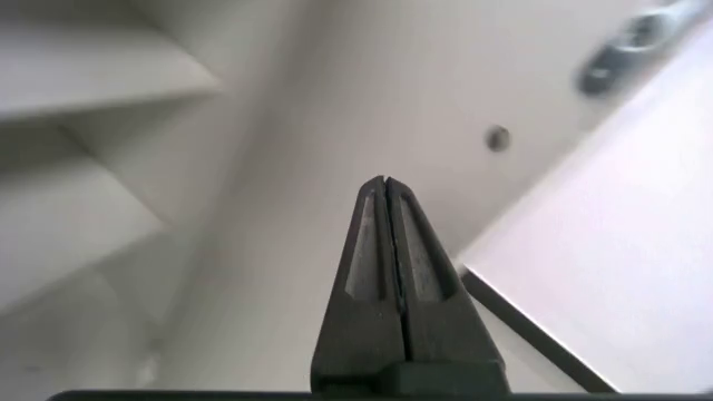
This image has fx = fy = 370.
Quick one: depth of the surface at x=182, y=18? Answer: Maybe 29.4 centimetres.
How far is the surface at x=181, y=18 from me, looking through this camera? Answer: 29.4 centimetres from the camera.
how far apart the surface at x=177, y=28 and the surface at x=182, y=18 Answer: They're about 1.0 centimetres apart.
